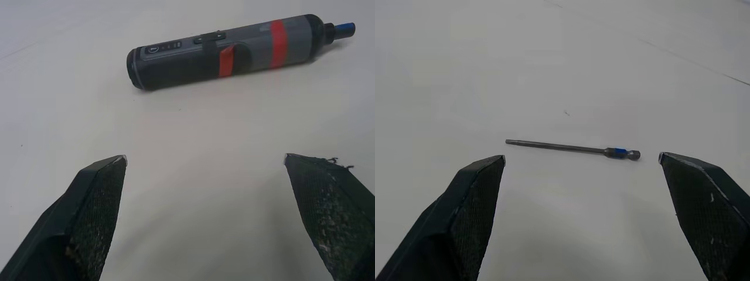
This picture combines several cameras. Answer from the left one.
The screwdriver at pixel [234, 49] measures 3 cm across.
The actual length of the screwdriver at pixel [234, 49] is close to 17 cm.
